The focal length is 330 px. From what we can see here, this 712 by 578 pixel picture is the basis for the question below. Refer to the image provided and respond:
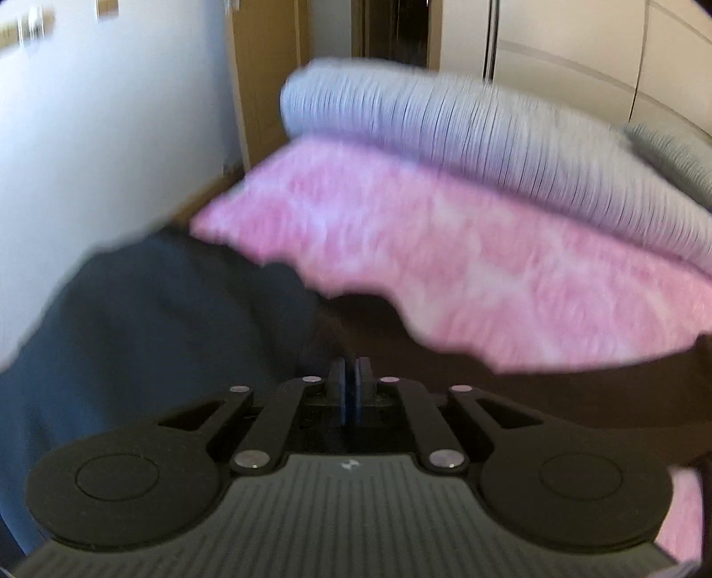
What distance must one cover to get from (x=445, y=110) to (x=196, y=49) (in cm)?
123.9

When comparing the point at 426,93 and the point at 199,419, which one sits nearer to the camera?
the point at 199,419

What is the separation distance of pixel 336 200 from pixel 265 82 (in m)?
1.307

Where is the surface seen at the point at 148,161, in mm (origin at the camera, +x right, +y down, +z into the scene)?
(-810, -505, 1056)

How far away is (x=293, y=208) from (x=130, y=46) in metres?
1.117

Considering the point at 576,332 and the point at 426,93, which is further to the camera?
the point at 426,93

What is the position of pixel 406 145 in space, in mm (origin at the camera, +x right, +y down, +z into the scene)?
(84, -234, 502)

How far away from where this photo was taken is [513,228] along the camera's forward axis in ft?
1.304

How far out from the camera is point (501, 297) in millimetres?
313

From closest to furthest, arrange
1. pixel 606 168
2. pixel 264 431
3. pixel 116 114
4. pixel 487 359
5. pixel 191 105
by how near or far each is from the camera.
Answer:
pixel 264 431
pixel 487 359
pixel 606 168
pixel 116 114
pixel 191 105

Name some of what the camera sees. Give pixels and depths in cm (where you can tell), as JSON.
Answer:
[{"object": "white wall", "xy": [89, 133], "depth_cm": 75.8}, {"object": "blanket", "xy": [445, 248], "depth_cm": 36.1}, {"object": "dark navy garment", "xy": [133, 334]}]

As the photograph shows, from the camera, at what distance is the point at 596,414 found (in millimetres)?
218

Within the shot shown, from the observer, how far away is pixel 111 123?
82.6 centimetres

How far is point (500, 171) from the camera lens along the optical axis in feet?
1.511

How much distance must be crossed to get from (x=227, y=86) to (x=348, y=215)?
1388 millimetres

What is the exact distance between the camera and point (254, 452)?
0.063 metres

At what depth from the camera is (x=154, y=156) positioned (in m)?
1.075

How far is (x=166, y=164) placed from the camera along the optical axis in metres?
1.149
